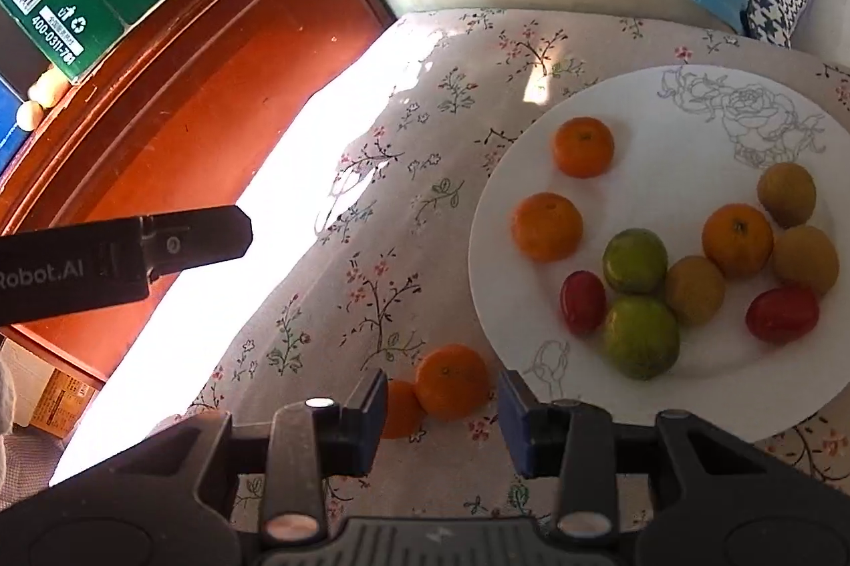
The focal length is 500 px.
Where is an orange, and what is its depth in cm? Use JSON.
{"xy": [546, 223], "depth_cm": 21.4}
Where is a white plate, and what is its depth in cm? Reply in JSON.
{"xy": [698, 133], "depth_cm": 22.5}
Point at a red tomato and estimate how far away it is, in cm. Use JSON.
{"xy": [784, 314], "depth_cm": 15.1}
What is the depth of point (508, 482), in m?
0.188
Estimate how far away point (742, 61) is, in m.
0.234
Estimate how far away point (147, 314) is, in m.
0.377
